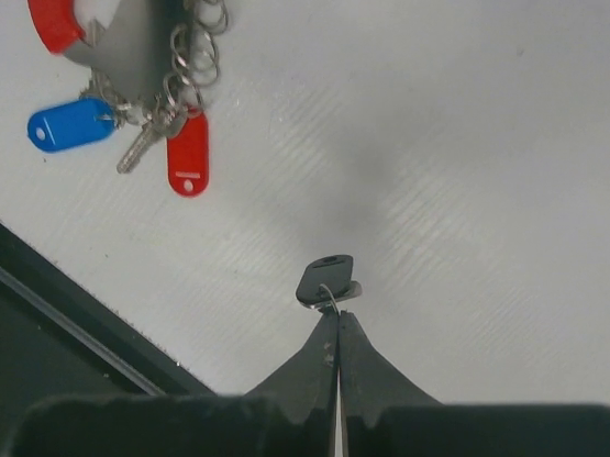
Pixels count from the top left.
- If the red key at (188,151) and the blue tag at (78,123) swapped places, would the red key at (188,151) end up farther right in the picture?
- no
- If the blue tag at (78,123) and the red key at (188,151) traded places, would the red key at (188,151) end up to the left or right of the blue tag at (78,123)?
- left
